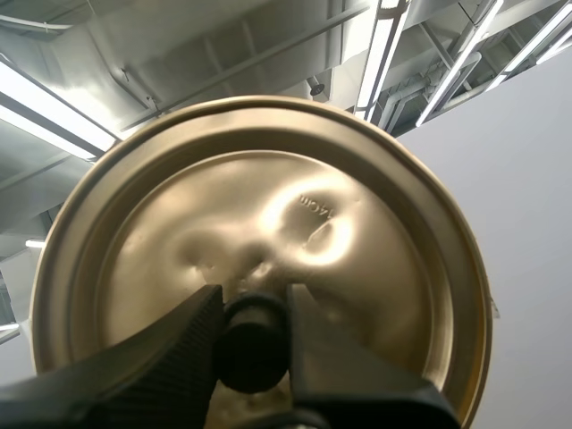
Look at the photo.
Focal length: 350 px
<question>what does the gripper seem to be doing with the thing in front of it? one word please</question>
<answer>holding</answer>
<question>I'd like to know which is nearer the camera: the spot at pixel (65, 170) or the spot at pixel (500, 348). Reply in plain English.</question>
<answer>The spot at pixel (500, 348), it seems.</answer>
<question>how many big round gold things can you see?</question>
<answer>there's just one big round gold thing.</answer>
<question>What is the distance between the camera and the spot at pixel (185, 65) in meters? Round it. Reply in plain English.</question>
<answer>2.0 m or so.</answer>
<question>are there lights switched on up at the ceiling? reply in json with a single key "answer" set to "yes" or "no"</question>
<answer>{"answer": "yes"}</answer>
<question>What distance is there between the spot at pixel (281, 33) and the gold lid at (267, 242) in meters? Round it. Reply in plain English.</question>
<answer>Best guess: 2.1 m.</answer>
